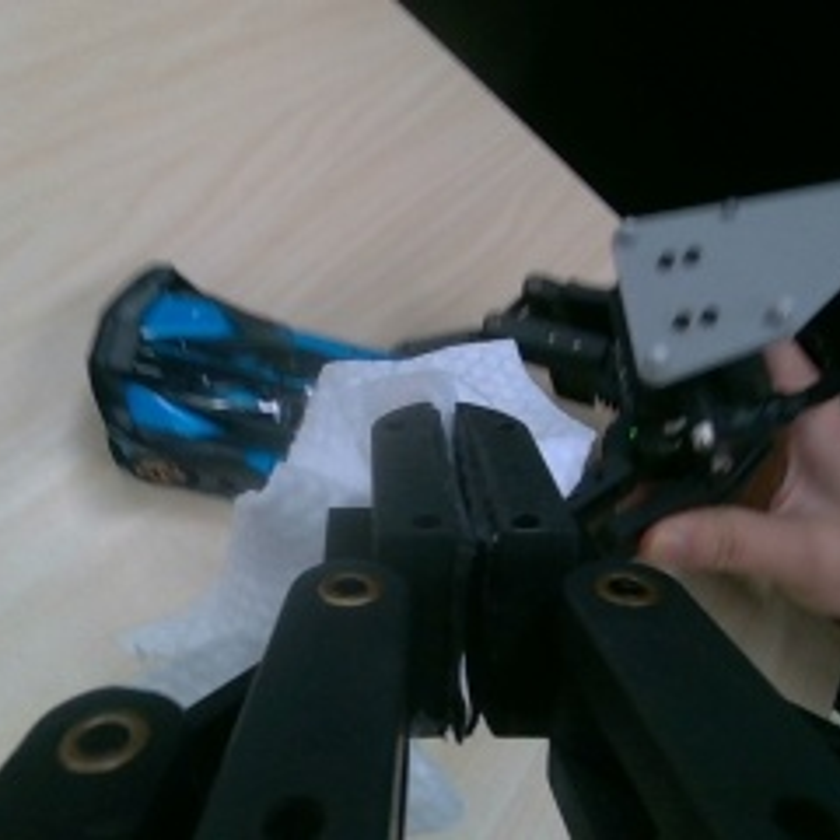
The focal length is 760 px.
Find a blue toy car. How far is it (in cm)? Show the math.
Location: (204, 372)
Edges: (185, 485), (252, 315)
Apparent size = √((252 − 185)² + (485 − 315)²) = 183 px
Real size ≈ 6.4 cm
Distance = focal length × real size ÷ apparent size = 760 × 6.4 ÷ 183 = 26.6 cm
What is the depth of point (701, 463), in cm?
24.1
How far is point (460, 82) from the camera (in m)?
0.43
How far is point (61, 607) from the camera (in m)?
0.23
